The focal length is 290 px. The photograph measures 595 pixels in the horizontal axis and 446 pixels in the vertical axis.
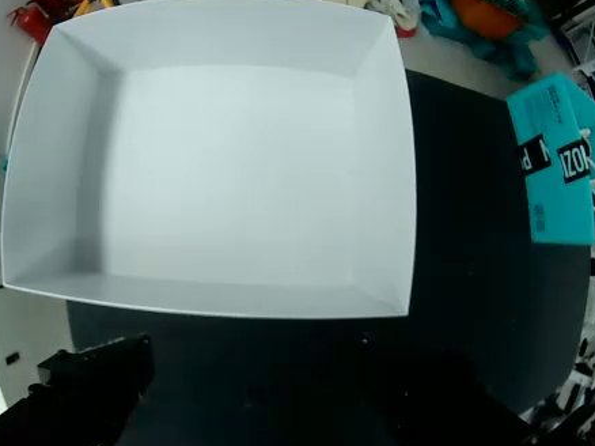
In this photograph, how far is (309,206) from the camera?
0.353m

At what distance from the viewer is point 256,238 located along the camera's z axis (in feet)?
1.118

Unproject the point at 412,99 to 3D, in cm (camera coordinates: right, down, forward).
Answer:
(18.1, -18.7, 38.9)

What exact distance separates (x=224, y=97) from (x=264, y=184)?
129mm

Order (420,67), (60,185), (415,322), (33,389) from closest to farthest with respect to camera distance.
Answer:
(33,389), (60,185), (415,322), (420,67)

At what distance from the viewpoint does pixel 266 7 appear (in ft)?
0.770

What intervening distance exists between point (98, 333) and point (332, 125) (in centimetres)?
42.3

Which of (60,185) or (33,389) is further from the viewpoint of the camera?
(60,185)

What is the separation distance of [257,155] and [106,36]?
25.2cm

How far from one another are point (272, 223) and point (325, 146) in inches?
4.76

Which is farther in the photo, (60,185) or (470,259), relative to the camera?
(470,259)

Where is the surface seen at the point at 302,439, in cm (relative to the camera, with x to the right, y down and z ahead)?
(2.0, 31.7, 33.7)

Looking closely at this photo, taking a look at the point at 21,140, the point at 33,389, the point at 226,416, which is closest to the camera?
the point at 33,389

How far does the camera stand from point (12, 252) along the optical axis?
0.580 feet

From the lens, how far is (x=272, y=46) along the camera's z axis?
1.012ft

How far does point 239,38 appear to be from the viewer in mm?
289

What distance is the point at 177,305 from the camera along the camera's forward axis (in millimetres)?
203

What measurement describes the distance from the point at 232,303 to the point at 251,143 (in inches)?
8.06

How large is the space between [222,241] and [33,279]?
9.02 inches

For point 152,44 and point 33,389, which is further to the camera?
point 152,44

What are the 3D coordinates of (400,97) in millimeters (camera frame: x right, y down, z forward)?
(99, -116, 239)

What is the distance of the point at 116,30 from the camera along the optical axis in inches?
9.09

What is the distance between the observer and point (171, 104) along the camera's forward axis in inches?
13.01
